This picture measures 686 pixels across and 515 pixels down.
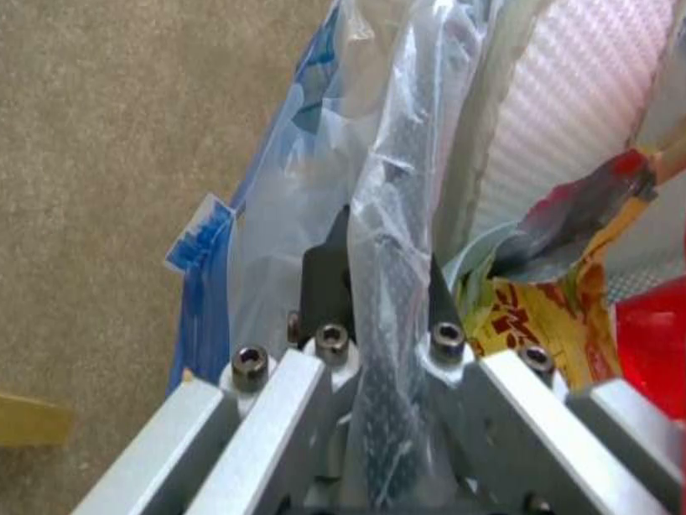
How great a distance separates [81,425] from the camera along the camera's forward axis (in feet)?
1.27

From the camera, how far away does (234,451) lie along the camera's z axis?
0.238 feet

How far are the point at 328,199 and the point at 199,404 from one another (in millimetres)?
81

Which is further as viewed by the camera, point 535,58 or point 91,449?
point 91,449

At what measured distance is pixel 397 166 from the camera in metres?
0.11

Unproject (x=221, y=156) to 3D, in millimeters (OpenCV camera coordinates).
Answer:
(-147, -92, 489)

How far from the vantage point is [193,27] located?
1.723 ft

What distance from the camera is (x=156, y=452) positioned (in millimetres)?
74

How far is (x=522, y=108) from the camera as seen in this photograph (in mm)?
144

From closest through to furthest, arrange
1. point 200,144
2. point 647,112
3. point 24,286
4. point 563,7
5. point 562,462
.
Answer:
point 562,462 < point 563,7 < point 647,112 < point 24,286 < point 200,144

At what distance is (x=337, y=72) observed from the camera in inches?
6.39

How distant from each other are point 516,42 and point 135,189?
43.3cm

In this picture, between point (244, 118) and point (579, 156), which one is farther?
point (244, 118)

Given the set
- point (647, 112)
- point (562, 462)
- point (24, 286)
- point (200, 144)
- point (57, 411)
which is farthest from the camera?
point (200, 144)

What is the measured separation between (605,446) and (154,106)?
20.40 inches

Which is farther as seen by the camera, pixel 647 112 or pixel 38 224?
pixel 38 224

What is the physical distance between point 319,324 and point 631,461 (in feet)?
0.22

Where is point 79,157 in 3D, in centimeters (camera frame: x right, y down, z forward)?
(-29.9, -8.5, 44.8)

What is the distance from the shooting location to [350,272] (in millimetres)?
110

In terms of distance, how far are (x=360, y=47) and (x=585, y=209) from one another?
111 mm

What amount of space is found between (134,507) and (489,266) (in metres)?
0.15

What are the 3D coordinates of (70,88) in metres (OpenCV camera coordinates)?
(-0.323, -0.150, 0.465)

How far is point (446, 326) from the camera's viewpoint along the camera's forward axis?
0.346 ft
